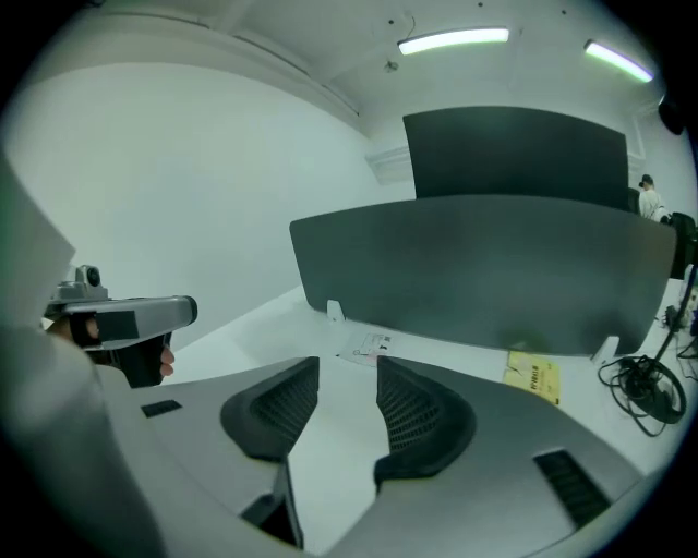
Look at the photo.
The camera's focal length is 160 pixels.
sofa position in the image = sofa not found
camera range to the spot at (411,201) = 219 mm
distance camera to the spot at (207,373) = 259 mm
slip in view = Y
